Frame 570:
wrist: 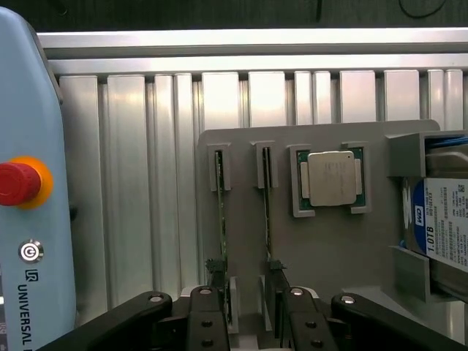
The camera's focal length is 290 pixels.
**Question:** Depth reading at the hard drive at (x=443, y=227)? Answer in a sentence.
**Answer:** The hard drive at (x=443, y=227) sits about 0.197 metres away.

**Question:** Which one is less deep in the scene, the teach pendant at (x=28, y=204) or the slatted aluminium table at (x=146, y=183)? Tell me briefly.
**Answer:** The teach pendant, by the look of it.

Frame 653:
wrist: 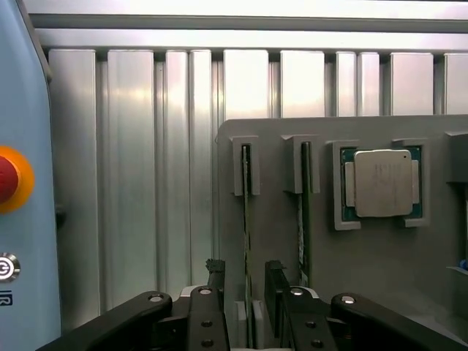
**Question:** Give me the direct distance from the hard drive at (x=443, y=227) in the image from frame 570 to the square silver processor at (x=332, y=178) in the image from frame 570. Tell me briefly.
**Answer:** Straight line: 0.081 metres.

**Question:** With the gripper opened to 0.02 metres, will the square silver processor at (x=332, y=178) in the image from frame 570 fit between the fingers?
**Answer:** no

